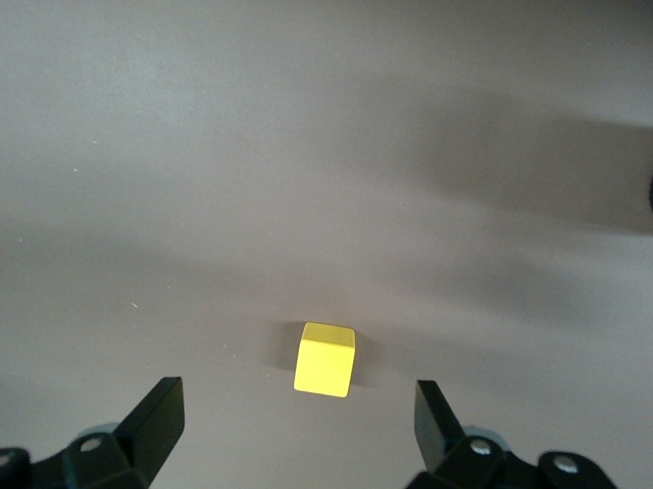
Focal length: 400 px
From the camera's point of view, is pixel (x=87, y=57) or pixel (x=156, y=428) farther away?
pixel (x=87, y=57)
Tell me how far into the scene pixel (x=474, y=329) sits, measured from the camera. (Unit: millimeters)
393mm
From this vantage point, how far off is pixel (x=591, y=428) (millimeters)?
408mm
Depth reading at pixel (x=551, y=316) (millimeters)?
387mm
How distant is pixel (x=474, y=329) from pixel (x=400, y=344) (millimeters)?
76mm
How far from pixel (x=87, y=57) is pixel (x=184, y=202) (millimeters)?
157mm
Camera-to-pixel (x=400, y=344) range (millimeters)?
400mm
